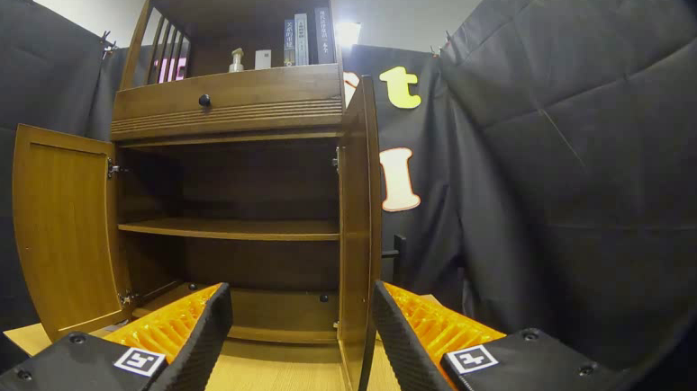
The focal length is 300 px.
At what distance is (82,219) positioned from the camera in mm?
428

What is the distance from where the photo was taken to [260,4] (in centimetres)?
68.5

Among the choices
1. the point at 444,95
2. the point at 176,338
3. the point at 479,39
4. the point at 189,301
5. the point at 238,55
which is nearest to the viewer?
the point at 176,338

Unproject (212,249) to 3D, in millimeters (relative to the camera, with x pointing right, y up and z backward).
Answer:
(-450, -220, -889)

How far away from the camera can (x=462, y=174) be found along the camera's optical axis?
1.157 metres

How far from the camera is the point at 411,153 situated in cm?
125.5

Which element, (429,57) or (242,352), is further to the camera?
(429,57)

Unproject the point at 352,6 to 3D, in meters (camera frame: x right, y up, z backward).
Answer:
(0.105, 1.770, -1.935)

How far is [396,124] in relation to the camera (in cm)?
127.0

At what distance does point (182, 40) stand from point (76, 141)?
63.8cm

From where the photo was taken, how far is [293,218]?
2.911 ft

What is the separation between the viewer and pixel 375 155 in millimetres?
285

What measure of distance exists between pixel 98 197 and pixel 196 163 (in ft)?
1.344

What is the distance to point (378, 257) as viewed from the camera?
28.7 cm

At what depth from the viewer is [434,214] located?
48.76 inches

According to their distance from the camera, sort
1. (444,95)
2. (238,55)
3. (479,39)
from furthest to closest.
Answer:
(444,95) → (479,39) → (238,55)

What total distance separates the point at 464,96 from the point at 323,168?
76.5 cm

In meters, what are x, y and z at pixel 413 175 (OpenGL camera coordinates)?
(0.288, 0.093, -1.243)

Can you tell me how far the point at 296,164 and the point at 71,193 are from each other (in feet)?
2.142

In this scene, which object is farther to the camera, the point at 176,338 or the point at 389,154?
the point at 389,154

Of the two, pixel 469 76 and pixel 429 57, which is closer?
pixel 469 76

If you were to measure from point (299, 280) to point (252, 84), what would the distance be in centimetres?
70.2

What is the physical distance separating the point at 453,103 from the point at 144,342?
1.412 meters
